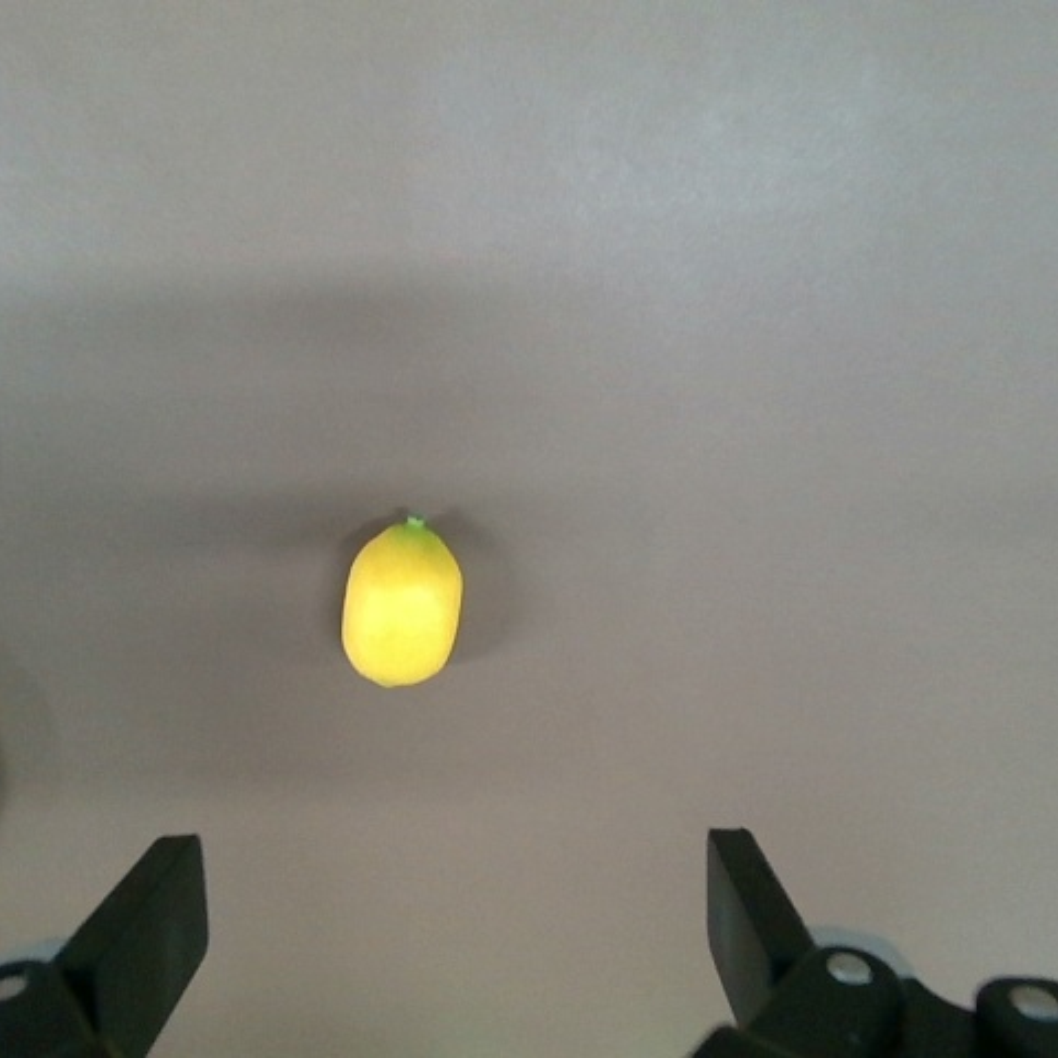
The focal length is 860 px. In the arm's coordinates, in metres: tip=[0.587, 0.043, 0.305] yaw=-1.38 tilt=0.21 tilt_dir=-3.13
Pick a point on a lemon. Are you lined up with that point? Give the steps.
Lemon: pixel (402, 607)
Where the gripper would land: (509, 463)
Gap right in the image ≈ -0.052 m
Gap up in the image ≈ -0.057 m
Image right, in the arm's axes = (cos(yaw), sin(yaw)) = (cos(-1.38), sin(-1.38)) = (0.190, -0.982)
Image up, in the arm's axes = (-sin(yaw), cos(yaw)) = (0.982, 0.190)
Move = gap right · image right + gap up · image up = -0.052 · (0.190, -0.982) + (-0.057) · (0.982, 0.190) = (-0.066, 0.040) m
Goal = tip + move = (0.587, 0.043) + (-0.066, 0.040) = (0.521, 0.083) m
Length of the move = √((-0.066)² + 0.040²) = 0.077 m
Lined up (within 0.02 m)? 0.077 ≥ 0.02, so no
